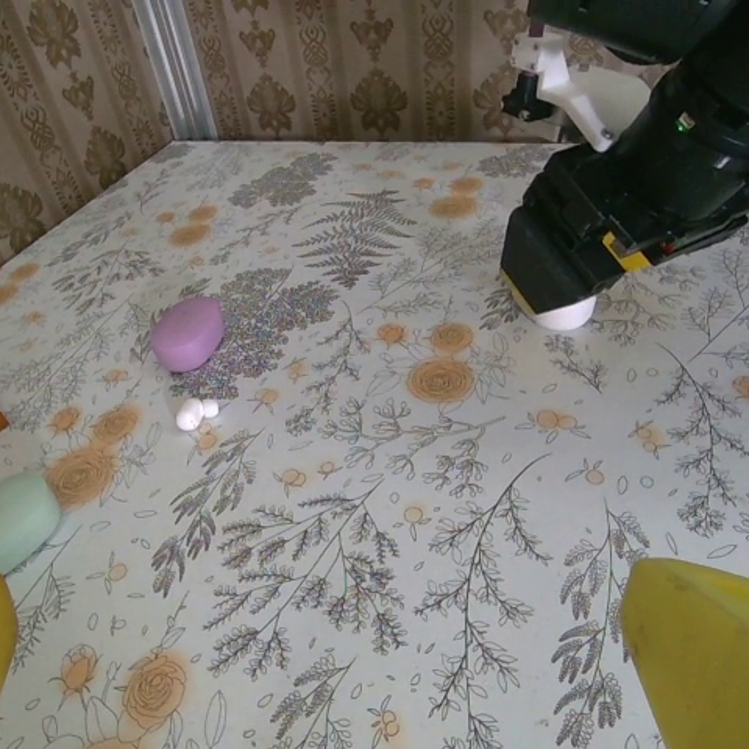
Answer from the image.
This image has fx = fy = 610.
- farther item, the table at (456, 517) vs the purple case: The purple case
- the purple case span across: 5.3 cm
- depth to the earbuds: 36.9 cm
